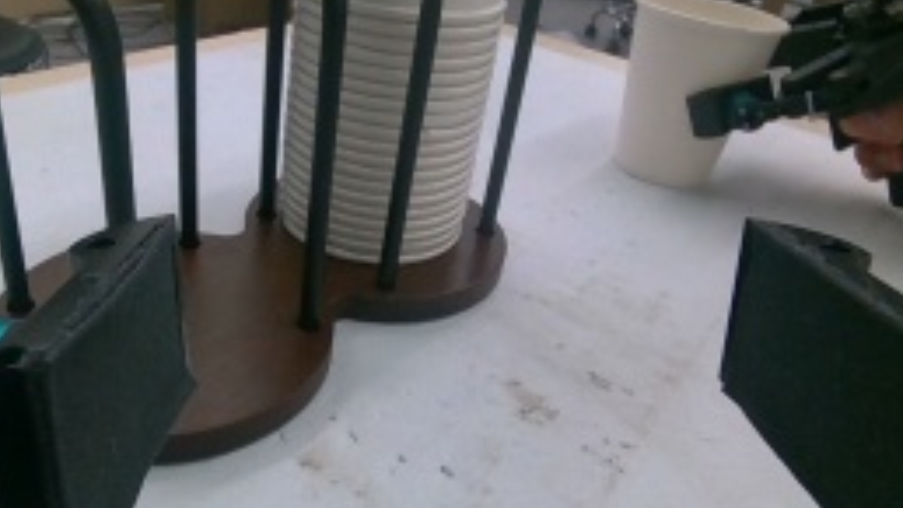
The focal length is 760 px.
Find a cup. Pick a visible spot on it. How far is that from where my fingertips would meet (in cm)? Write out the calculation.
Where the fingertips would meet: pixel (453, 306), depth ≈ 11.4 cm
Cup: pixel (705, 40), depth ≈ 37.7 cm
Forward = object depth - fingertip depth = 37.7 - 11.4 = 26.3 cm
Right of the fingertips ≈ 14.8 cm
Down from the fingertips ≈ -11.5 cm
Straight-line distance = √(forward² + right² + down²) = √(26.3² + 14.8² + (-11.5)²) = 32.3 cm
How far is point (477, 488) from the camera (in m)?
0.215
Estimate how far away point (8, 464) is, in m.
0.068
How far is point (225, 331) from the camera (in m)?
0.244
